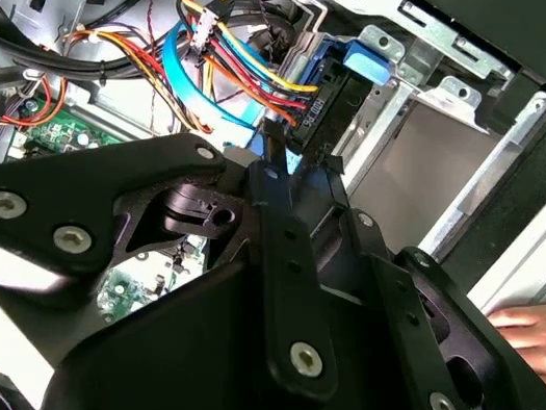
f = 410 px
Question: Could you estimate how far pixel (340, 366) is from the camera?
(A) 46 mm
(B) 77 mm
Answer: B

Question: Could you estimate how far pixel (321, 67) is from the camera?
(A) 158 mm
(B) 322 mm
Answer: A

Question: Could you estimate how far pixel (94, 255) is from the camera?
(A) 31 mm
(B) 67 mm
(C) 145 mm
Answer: B

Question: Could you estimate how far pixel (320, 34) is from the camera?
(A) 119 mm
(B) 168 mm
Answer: B

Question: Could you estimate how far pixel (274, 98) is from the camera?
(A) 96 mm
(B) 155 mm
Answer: B

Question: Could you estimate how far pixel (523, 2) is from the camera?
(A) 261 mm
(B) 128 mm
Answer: B

